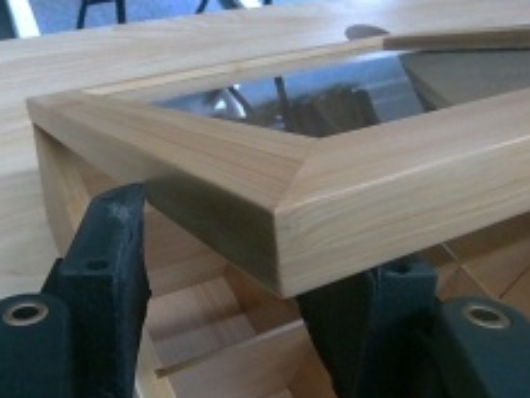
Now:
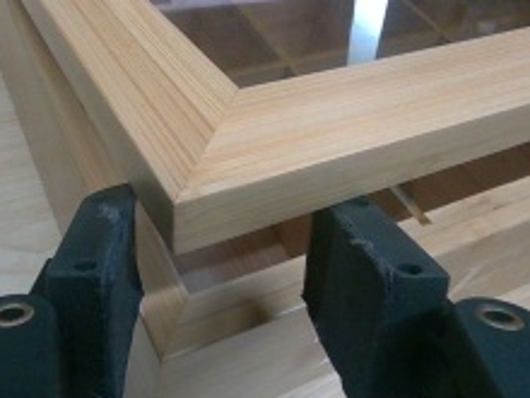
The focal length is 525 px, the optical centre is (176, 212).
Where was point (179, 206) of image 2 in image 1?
moved
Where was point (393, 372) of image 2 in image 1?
on the gripper
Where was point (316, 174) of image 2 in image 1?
moved
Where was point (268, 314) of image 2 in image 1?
out of view
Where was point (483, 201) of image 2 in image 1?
out of view
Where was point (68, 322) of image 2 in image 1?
on the gripper
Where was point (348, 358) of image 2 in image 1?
on the gripper
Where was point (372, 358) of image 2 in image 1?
on the gripper
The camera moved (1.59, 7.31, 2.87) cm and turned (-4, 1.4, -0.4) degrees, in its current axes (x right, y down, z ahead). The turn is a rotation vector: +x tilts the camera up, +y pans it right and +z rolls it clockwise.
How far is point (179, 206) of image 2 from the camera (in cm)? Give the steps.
In image 1: it moved, so can't triangulate
Estimated depth ≈ 7.9 cm
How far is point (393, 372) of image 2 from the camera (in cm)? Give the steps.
In image 1: it moves with the camera, so can't triangulate
Estimated depth ≈ 7.6 cm
